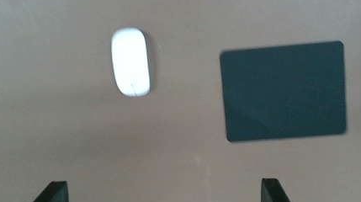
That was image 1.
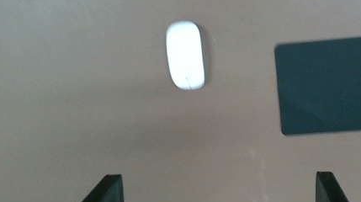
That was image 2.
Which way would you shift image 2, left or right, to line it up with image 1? left
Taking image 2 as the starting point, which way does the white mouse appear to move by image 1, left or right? left
